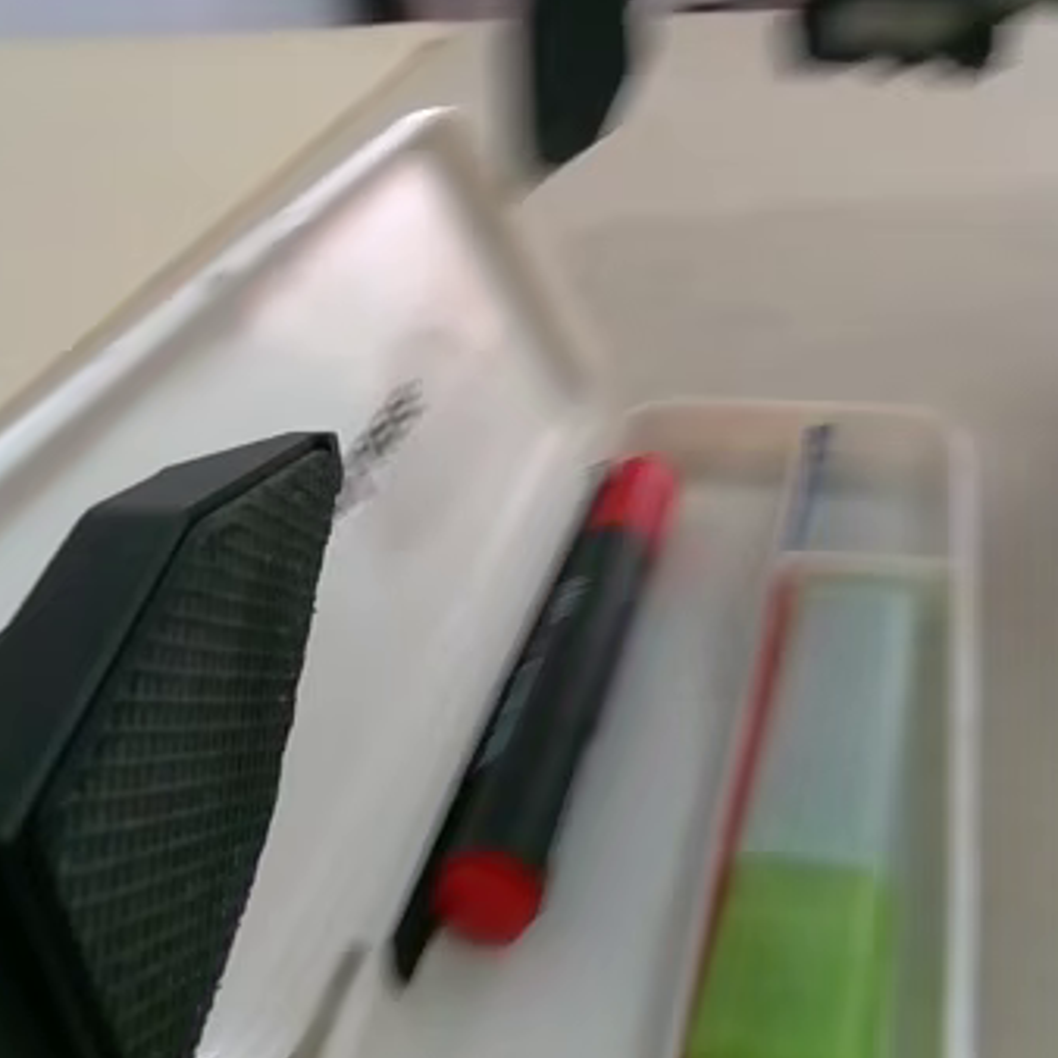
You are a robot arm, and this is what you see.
- closer to viewer the short thick highlighter at (821, 890) vs the slim red marker at (543, 705): the short thick highlighter
- grip width for the slim red marker at (543, 705): 2 centimetres
